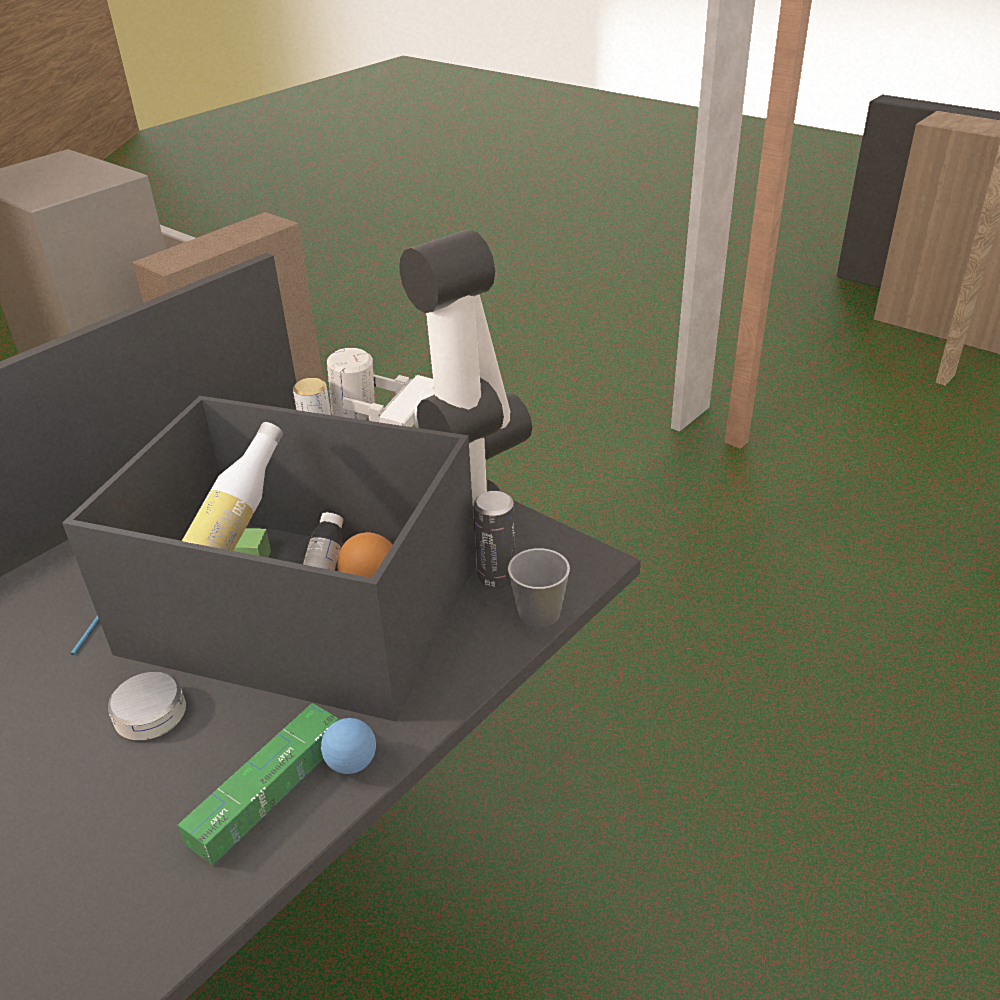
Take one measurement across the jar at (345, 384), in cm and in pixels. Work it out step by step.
True size ≈ 7.1 cm
Edges: (329, 385), (373, 383)
Size in pixels = √((373 − 329)² + (385 − 383)²) = 44 px
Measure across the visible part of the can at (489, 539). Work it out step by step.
True size ≈ 5.1 cm
Edges: (476, 540), (514, 538)
Size in pixels = √((514 − 476)² + (540 − 538)²) = 38 px
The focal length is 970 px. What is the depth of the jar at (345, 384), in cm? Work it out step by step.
Depth = focal length × true size / size in pixels = 970 × 7.1 / 44 = 156.5 cm
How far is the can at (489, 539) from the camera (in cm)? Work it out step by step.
Depth = focal length × true size / size in pixels = 970 × 5.1 / 38 = 130.2 cm
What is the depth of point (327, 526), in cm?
132.0
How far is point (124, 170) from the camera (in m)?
2.546
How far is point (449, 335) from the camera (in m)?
1.279
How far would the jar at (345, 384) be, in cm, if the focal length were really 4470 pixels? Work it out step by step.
Depth = focal length × true size / size in pixels = 4470 × 7.1 / 44 = 721.3 cm
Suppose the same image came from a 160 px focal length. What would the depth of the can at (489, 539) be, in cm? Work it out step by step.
Depth = focal length × true size / size in pixels = 160 × 5.1 / 38 = 21.5 cm
